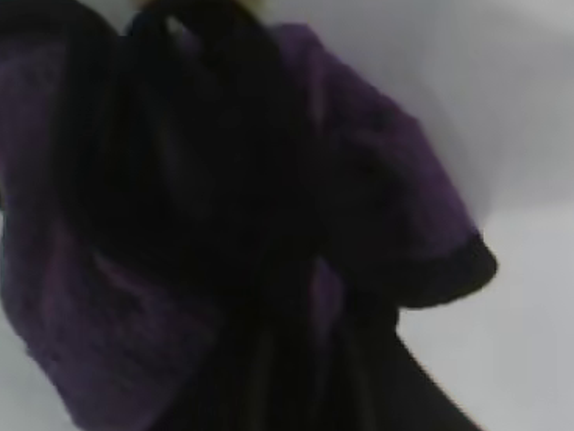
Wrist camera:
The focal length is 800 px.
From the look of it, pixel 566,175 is fifteen centimetres from the camera.
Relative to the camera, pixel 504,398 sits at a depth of sixteen centimetres.
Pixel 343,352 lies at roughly ten centimetres from the camera.
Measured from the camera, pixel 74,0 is fifteen centimetres away.
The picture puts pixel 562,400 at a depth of sixteen centimetres.
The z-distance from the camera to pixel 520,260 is fifteen centimetres.
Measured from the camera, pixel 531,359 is sixteen centimetres away.
